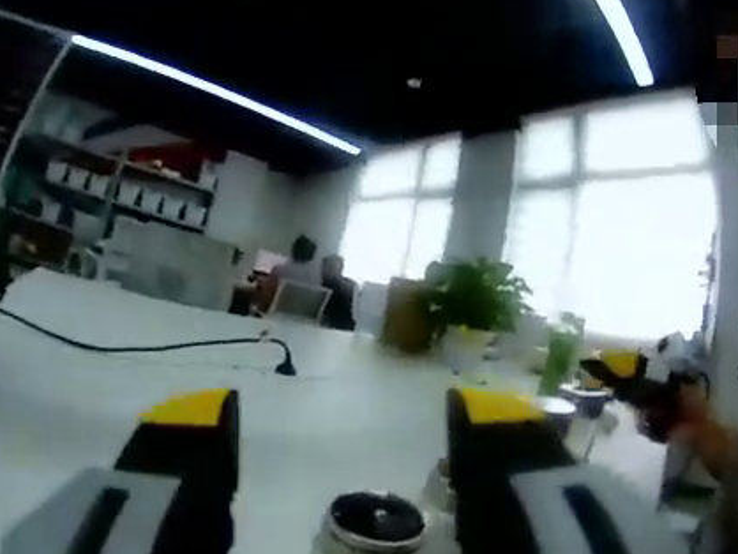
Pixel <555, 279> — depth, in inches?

It's 99.2 in away.

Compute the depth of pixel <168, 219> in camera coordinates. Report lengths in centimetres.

Close to 436.4 cm.

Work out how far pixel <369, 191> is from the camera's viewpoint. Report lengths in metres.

Close to 4.434 m.

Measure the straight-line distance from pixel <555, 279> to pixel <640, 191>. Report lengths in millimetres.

928 mm

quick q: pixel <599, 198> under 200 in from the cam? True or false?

true

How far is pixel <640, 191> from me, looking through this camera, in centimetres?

Estimated at 206.6 cm.

